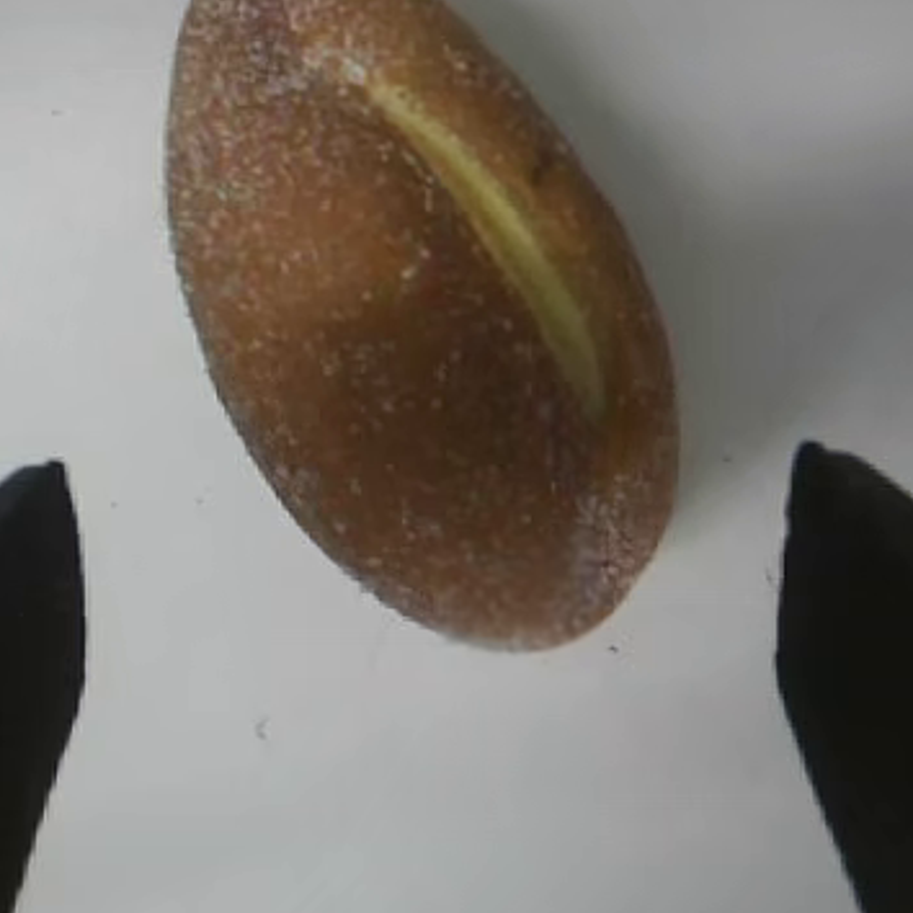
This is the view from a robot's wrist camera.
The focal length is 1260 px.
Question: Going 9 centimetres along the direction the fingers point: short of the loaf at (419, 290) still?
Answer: No.

